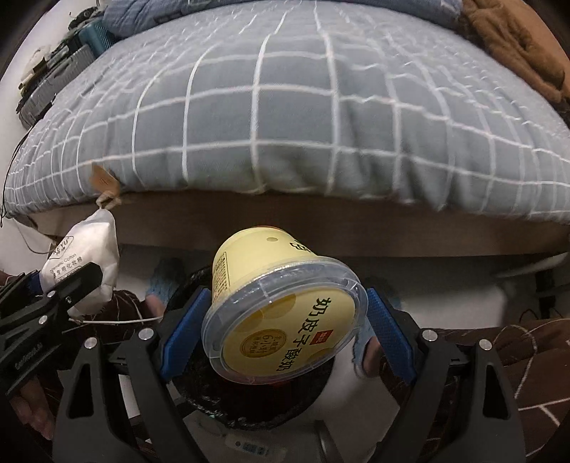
measured distance the yellow yogurt cup located at (274, 303) to the spot at pixel (254, 103)	11 centimeters.
measured depth of the yellow yogurt cup located at (274, 303)	8 centimeters.
Euclidean distance the spot at pixel (249, 374) to the spot at pixel (298, 284)	7 centimeters.
measured distance the spot at pixel (282, 148) to the spot at pixel (141, 128)	11 centimeters.
the spot at pixel (141, 128) depth estimate	12 centimeters.
measured depth of the spot at pixel (344, 341)	11 centimeters.
